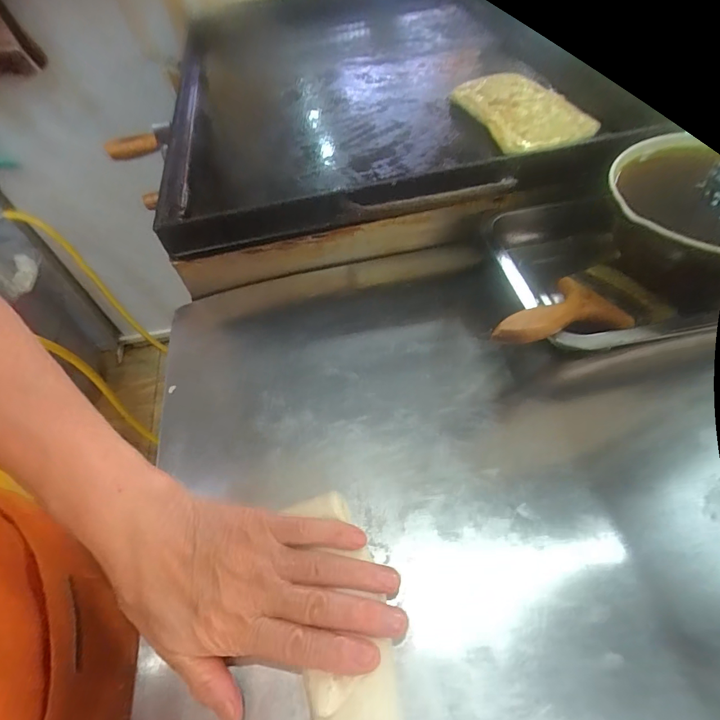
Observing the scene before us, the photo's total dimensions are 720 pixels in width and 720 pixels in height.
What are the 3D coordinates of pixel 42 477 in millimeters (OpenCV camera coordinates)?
(-167, 62, 224)

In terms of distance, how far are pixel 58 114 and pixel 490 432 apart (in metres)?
1.171

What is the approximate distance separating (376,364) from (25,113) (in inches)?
42.26

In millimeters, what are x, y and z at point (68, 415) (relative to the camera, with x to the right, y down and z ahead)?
(-161, 31, 237)

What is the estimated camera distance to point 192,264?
1.376 ft

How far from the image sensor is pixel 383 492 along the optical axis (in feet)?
1.003

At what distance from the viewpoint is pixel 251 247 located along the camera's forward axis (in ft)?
1.369

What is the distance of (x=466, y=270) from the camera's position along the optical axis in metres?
0.484

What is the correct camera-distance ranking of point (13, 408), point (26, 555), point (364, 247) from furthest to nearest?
point (364, 247), point (26, 555), point (13, 408)

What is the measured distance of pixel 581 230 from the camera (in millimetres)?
434

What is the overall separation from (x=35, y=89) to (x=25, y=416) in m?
1.045

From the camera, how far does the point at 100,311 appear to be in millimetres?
1374

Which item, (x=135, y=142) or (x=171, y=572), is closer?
(x=171, y=572)

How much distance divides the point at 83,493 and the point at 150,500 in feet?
0.109

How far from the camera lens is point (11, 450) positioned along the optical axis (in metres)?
0.220

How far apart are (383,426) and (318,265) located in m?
0.197

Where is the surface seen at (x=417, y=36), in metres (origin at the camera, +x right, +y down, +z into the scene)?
(0.085, -0.482, 0.635)

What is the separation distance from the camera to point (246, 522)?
10.39 inches

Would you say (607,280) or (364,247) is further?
(364,247)

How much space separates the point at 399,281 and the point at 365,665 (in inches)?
14.56

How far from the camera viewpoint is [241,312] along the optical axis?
1.572 feet

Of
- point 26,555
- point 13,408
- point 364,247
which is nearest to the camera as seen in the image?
point 13,408
